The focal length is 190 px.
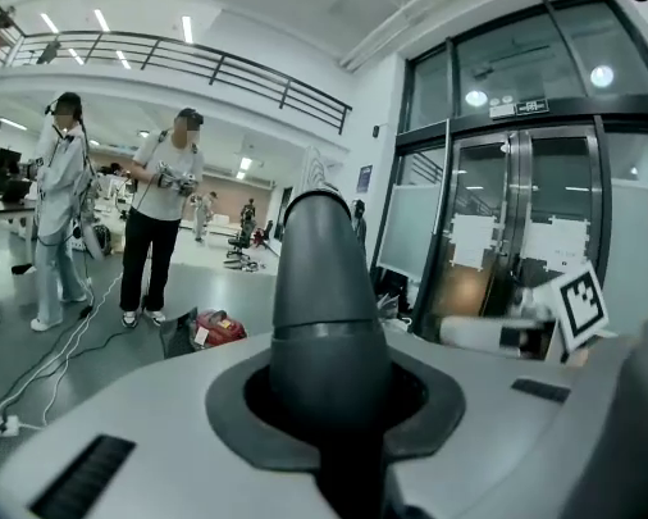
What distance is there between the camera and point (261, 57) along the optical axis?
2362 millimetres

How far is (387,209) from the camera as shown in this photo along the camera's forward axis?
291.4 cm

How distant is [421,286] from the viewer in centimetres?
225.0

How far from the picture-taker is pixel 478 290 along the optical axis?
171.2 centimetres

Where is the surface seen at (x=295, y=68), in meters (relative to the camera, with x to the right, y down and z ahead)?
(-0.597, -3.660, 2.690)

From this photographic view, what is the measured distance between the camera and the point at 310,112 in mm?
3101

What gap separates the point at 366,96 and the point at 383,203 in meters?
2.284

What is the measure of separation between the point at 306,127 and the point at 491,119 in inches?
109.29

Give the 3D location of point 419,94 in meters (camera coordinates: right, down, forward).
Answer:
(1.654, -2.803, 2.411)

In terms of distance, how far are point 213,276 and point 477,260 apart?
3618 mm

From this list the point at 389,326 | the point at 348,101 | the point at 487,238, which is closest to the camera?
the point at 487,238

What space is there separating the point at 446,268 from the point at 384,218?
49.81 inches

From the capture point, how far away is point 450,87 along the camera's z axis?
1.763 meters

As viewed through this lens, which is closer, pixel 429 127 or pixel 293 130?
pixel 429 127

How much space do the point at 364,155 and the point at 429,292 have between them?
7.895 feet

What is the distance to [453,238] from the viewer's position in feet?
6.493

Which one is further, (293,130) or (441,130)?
(293,130)

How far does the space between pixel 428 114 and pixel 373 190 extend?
1.560 metres

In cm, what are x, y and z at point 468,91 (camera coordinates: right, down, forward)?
(199.6, -224.0, 167.8)

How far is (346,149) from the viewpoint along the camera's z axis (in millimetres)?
3368

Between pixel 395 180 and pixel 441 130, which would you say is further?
pixel 395 180

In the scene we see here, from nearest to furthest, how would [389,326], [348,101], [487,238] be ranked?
[487,238] → [389,326] → [348,101]

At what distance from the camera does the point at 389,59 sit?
2381 mm
